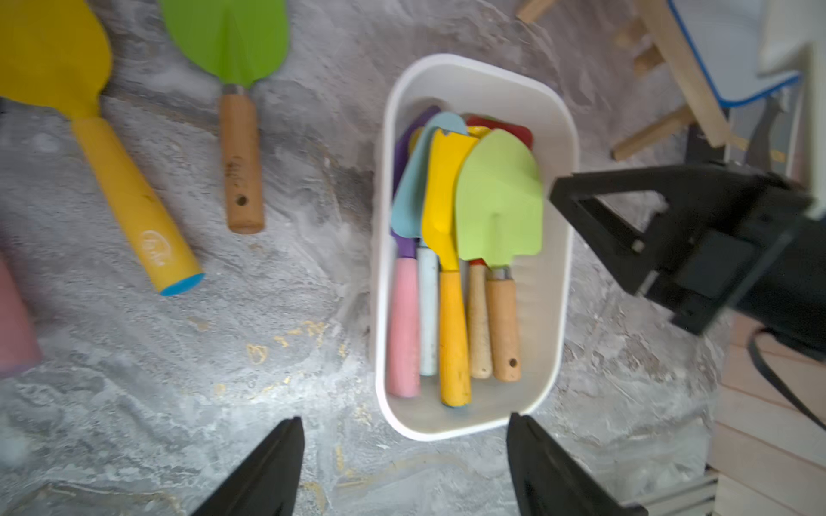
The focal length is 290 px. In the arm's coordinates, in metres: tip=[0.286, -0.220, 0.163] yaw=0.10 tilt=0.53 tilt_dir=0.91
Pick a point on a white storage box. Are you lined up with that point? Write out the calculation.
White storage box: pixel (463, 84)
Where the gripper would land: (335, 313)
Error right in the picture ≈ 0.079 m
Error up in the picture ≈ 0.153 m
Picture right, in the arm's axes = (cos(yaw), sin(yaw)) = (cos(0.10), sin(0.10)) = (0.995, 0.100)
Picture up, in the arm's axes = (-sin(yaw), cos(yaw)) = (-0.100, 0.995)
Move = error right · picture right + error up · picture up = 0.079 · (0.995, 0.100) + 0.153 · (-0.100, 0.995) = (0.063, 0.160) m
New position = tip + move = (0.286, -0.220) + (0.063, 0.160) = (0.349, -0.060) m
Distance to move = √(0.063² + 0.160²) = 0.172 m
Lined up (within 0.02 m)? 0.172 ≥ 0.02, so no
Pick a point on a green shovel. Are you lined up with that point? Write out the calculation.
Green shovel: pixel (230, 35)
Where the gripper would land: (335, 313)
Error right in the picture ≈ -0.063 m
Error up in the picture ≈ 0.180 m
Picture right, in the arm's axes = (cos(yaw), sin(yaw)) = (cos(0.10), sin(0.10)) = (0.995, 0.100)
Picture up, in the arm's axes = (-sin(yaw), cos(yaw)) = (-0.100, 0.995)
Move = error right · picture right + error up · picture up = -0.063 · (0.995, 0.100) + 0.180 · (-0.100, 0.995) = (-0.081, 0.173) m
New position = tip + move = (0.286, -0.220) + (-0.081, 0.173) = (0.205, -0.047) m
Distance to move = √((-0.081)² + 0.173²) = 0.191 m
Lined up (within 0.02 m)? 0.191 ≥ 0.02, so no
